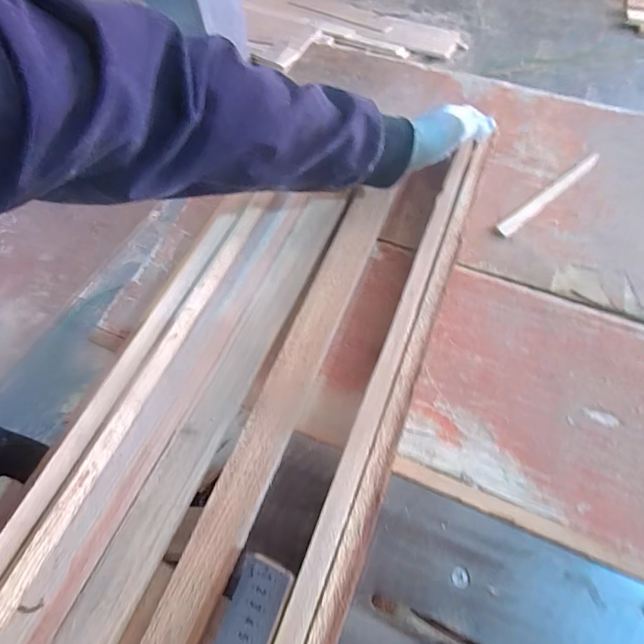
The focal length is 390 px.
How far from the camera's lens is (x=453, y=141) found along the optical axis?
434mm

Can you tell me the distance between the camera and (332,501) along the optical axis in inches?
12.85

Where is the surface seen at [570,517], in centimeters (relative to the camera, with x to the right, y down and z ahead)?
(22.5, 17.8, 35.7)

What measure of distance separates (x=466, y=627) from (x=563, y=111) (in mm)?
682

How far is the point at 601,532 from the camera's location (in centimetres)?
35.1

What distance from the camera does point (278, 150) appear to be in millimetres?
338

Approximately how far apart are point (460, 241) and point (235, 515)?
360mm

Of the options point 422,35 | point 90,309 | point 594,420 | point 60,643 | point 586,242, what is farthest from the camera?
point 422,35

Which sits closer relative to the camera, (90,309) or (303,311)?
(303,311)

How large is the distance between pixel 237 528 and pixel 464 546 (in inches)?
7.91

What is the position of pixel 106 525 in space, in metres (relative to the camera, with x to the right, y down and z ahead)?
(-0.188, 0.178, 0.344)

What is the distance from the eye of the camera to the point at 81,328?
52.07 inches

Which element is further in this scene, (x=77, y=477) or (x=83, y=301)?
(x=83, y=301)

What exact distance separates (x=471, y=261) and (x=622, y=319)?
0.177m

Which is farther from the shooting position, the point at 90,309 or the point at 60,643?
the point at 90,309

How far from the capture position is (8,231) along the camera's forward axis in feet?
4.728

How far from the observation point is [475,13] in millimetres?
2106

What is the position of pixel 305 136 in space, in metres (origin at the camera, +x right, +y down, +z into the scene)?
(-0.015, -0.165, 0.351)

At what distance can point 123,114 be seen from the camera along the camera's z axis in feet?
0.746

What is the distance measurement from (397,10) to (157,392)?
2602 mm

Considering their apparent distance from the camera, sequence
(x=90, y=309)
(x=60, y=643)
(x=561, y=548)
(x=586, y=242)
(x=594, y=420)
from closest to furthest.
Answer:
(x=60, y=643)
(x=561, y=548)
(x=594, y=420)
(x=586, y=242)
(x=90, y=309)

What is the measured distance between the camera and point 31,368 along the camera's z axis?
4.125 feet

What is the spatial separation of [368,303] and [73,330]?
123.8 centimetres
